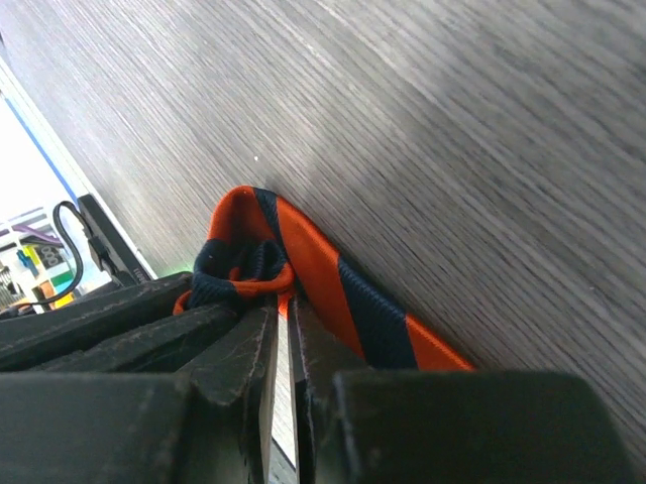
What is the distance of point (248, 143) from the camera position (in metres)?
0.135

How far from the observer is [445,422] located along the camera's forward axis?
0.032 m

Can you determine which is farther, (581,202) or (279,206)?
(279,206)

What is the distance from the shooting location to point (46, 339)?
96 millimetres

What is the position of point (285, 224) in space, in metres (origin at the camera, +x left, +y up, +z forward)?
(0.012, 0.005, 0.133)

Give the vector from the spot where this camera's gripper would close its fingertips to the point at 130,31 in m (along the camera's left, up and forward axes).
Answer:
(0.058, 0.099, 0.011)

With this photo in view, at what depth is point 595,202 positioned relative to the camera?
0.232ft

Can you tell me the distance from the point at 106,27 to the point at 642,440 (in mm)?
213

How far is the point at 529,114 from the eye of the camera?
72mm

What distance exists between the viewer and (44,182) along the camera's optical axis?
466 millimetres

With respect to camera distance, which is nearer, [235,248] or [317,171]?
[317,171]

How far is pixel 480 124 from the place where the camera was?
78mm

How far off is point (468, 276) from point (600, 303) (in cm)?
2.5

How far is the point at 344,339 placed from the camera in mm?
131

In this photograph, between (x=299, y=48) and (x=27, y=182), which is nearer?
(x=299, y=48)

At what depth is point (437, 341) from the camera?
0.353ft

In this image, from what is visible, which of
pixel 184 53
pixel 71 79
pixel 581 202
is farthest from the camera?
pixel 71 79

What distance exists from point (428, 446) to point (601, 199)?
0.057m

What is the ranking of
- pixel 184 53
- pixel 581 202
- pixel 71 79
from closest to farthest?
1. pixel 581 202
2. pixel 184 53
3. pixel 71 79

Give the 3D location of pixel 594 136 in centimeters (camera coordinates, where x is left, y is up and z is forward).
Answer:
(-4.0, 1.5, 6.7)

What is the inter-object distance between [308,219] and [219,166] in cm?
4.8

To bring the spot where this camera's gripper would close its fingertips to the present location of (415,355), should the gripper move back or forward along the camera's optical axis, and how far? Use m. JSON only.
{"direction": "back", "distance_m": 0.036}

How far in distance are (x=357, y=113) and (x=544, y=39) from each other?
0.132 feet

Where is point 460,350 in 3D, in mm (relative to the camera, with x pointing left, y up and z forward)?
(-33, -26, 108)

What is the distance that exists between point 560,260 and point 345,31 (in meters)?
0.060

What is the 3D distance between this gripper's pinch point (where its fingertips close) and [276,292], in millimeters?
16

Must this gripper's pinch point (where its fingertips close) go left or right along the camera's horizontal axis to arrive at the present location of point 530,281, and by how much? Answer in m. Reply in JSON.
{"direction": "right", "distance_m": 0.054}
